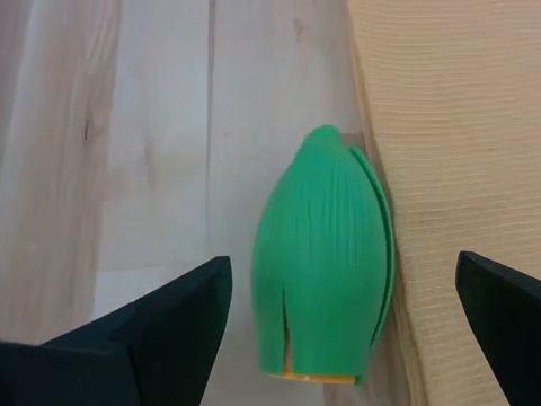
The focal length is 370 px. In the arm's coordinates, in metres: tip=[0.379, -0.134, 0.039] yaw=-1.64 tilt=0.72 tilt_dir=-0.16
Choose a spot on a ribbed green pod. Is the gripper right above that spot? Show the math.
Ribbed green pod: at (324, 261)
Going straight down, the gripper lands at: (342, 270)
Offset right in the picture ≈ -0.005 m
Offset up in the picture ≈ 0.003 m
Picture right, in the arm's axes = (cos(yaw), sin(yaw)) = (cos(-1.64), sin(-1.64)) = (-0.069, -0.998)
Picture up, in the arm's axes = (-sin(yaw), cos(yaw)) = (0.998, -0.069)
Move = offset right · picture right + offset up · picture up = -0.005 · (-0.069, -0.998) + 0.003 · (0.998, -0.069) = (0.003, 0.005) m
Goal = tip + move = (0.379, -0.134) + (0.003, 0.005) = (0.382, -0.129) m
Length of the move = √(0.003² + 0.005²) = 0.006 m
Lined up (within 0.02 m)? 0.006 < 0.02, so yes
